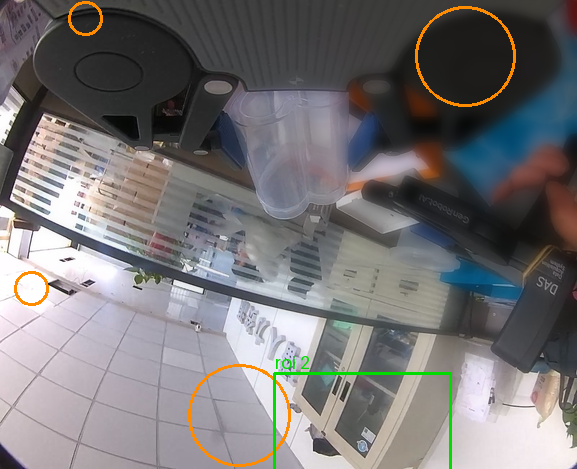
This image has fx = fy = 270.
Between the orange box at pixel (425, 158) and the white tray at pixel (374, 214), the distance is 9.8 cm.
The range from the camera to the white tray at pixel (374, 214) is 27.3 cm.
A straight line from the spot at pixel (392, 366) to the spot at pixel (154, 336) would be 374.6 cm long.
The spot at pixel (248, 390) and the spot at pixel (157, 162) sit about 331.9 cm from each other.
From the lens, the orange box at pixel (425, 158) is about 28.6 cm away.
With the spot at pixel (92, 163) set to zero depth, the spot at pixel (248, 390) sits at 254.2 cm.
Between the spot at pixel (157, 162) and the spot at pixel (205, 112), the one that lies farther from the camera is the spot at pixel (157, 162).
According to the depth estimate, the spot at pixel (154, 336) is 347.2 cm from the camera.
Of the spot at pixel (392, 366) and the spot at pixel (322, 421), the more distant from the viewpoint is the spot at pixel (322, 421).
